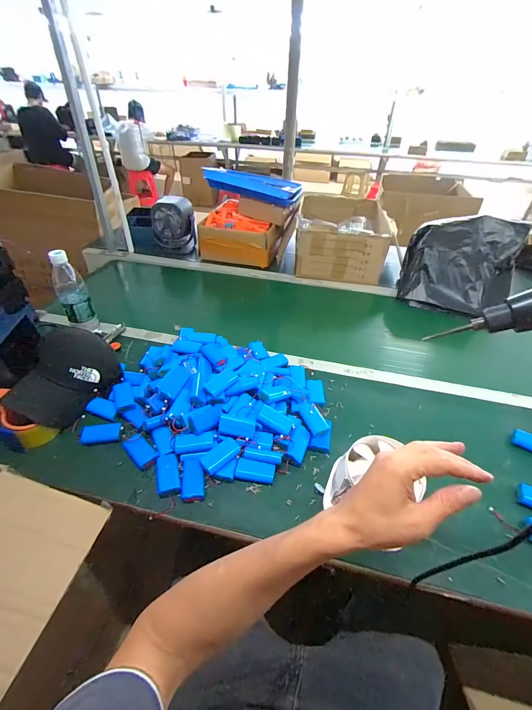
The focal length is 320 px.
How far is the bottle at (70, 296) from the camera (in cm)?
76.6
